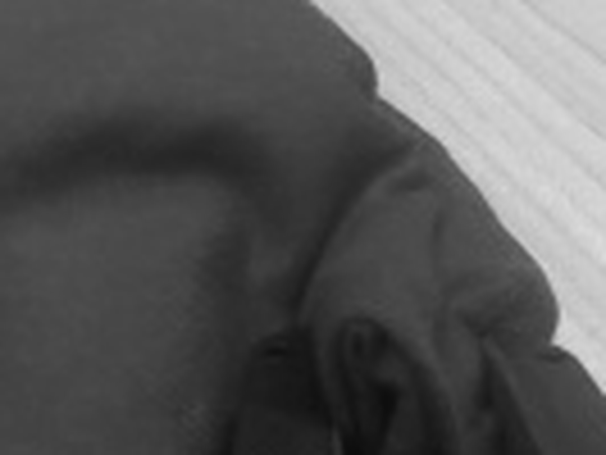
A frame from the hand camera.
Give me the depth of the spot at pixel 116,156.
Looks like 114 millimetres.
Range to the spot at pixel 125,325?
Around 101 millimetres.
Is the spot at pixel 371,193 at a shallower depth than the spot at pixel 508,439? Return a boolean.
False
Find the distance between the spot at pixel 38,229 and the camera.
Around 111 millimetres.
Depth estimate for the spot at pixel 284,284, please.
That's 106 millimetres.
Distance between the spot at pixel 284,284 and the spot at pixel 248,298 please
Roughly 4 millimetres.
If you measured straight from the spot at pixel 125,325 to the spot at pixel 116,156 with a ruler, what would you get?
approx 22 millimetres
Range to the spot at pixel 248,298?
105 millimetres or so.
